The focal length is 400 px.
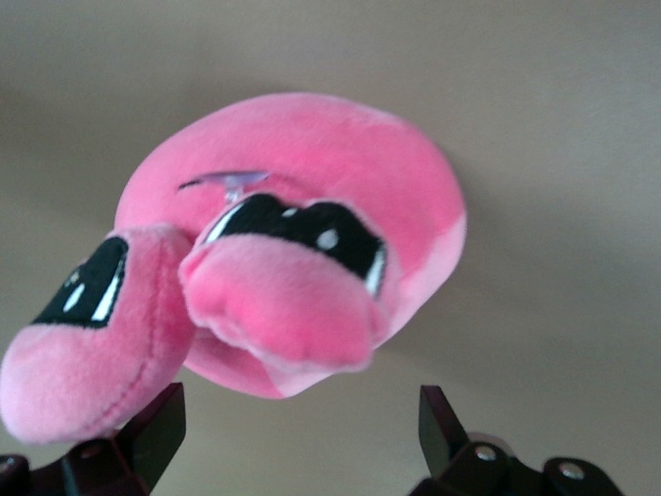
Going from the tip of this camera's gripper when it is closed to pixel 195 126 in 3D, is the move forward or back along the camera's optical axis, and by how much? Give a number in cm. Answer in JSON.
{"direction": "forward", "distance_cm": 3.7}

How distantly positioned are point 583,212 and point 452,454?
21.1 cm

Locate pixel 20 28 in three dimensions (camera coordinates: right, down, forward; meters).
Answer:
(-0.202, -0.143, 0.257)

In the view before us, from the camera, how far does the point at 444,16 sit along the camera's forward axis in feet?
0.736

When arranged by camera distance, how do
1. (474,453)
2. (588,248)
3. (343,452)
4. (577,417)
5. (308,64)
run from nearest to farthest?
(474,453), (308,64), (588,248), (577,417), (343,452)

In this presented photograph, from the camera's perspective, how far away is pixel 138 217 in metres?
0.181

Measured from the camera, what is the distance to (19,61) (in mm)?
266

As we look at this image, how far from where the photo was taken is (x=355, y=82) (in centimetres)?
24.4

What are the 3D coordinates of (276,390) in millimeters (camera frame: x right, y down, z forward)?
(-26, 64, 181)

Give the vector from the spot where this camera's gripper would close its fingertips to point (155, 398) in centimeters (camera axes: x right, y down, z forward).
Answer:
(-4.7, -1.1, -3.5)

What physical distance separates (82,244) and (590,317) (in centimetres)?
39.3

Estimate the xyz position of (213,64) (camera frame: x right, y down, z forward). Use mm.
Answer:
(-76, -117, 251)

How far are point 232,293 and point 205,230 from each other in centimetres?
3.1

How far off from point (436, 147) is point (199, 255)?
0.587 feet

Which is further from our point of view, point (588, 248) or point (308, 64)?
point (588, 248)

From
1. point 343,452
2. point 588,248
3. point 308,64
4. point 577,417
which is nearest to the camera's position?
point 308,64

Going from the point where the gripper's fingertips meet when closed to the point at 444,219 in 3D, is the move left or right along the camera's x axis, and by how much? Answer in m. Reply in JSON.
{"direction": "right", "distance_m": 0.073}

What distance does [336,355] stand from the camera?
107mm

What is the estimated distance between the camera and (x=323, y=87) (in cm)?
24.8

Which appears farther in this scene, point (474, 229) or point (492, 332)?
point (492, 332)

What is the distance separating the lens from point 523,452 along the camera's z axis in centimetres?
34.6

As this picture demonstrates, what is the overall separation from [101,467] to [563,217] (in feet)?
0.903

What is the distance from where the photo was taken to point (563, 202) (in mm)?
257

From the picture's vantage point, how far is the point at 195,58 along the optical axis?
0.822 ft

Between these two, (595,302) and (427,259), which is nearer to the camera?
(427,259)

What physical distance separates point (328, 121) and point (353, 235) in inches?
3.60

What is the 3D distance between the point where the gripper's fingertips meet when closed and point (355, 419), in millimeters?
215
